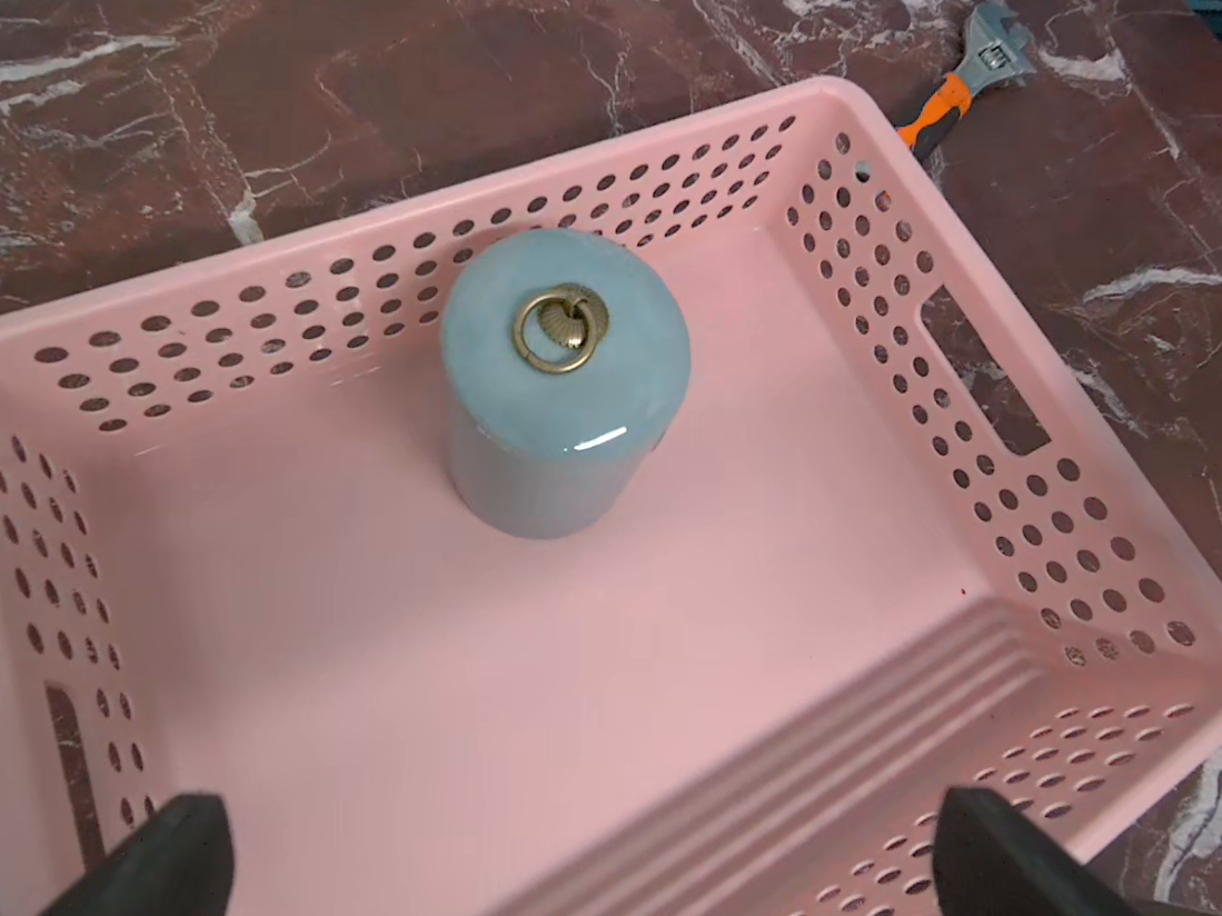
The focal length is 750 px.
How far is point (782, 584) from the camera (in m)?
0.31
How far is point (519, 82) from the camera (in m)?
0.39
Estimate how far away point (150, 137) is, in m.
0.34
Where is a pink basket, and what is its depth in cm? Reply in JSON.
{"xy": [586, 769], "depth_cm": 26.7}
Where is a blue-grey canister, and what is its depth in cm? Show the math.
Position in the image: (564, 329)
Edge pixels: (452, 390), (688, 375)
Apparent span = sqrt((688 - 452)^2 + (390 - 375)^2) = 236 px
Real span: about 7.3 cm
Depth = focal length * real span / apparent span = 750 * 7.3 / 236 = 23.2 cm
